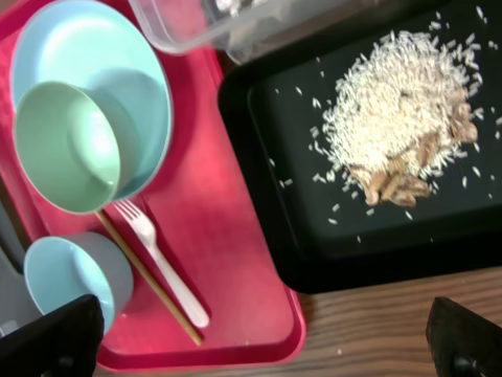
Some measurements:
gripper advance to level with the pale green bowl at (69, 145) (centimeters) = 26
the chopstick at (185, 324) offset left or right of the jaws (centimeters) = 9 left
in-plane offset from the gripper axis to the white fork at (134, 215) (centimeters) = 14 left; 10 down
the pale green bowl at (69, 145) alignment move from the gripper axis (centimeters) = 20 left; 3 down
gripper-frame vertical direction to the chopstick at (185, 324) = down
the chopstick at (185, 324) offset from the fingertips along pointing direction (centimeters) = 20
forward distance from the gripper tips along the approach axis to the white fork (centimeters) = 23
